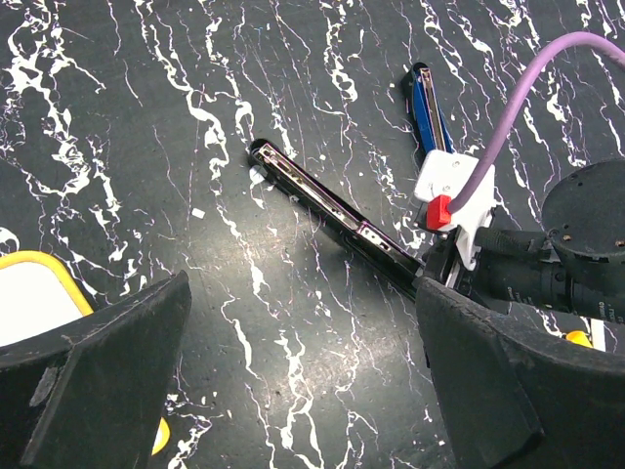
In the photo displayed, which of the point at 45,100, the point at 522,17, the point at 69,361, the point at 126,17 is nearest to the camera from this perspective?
the point at 69,361

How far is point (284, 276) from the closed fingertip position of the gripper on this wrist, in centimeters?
25.9

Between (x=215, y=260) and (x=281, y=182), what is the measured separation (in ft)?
0.350

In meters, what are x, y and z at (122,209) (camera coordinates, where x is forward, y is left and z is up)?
(0.374, 0.179, 0.027)

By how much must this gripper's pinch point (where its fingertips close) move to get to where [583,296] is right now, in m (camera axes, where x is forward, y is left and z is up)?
(0.096, -0.183, -0.020)

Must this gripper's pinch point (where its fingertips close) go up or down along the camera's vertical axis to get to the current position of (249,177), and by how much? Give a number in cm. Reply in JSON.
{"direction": "up", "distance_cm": 8.3}

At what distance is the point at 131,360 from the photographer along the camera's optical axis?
0.329 feet

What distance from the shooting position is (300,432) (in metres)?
0.388

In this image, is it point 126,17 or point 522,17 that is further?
point 522,17

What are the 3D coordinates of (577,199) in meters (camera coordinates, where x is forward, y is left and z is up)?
(0.206, -0.148, 0.020)

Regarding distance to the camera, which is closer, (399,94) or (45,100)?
(45,100)

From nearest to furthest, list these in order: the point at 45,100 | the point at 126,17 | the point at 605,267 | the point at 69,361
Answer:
the point at 69,361 → the point at 605,267 → the point at 45,100 → the point at 126,17

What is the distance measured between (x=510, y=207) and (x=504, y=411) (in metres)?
0.475

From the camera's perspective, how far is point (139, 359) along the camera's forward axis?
0.345 feet

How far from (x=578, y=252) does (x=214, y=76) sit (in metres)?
0.375

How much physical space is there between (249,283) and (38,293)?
19.2cm

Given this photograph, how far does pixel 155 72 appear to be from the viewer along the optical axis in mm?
401

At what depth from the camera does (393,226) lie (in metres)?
0.447

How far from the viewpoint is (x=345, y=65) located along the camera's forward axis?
46.0 cm

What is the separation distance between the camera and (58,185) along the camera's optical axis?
0.362 m

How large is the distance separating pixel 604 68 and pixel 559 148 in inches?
6.72

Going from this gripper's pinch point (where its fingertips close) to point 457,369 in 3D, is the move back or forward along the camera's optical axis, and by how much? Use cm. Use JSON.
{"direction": "back", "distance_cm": 4.3}

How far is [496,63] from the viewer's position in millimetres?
522

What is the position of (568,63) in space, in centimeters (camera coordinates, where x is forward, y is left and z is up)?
(55.7, -38.9, 25.5)

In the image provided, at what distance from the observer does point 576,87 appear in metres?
0.555

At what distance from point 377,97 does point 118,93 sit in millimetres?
291

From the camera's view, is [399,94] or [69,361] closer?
[69,361]
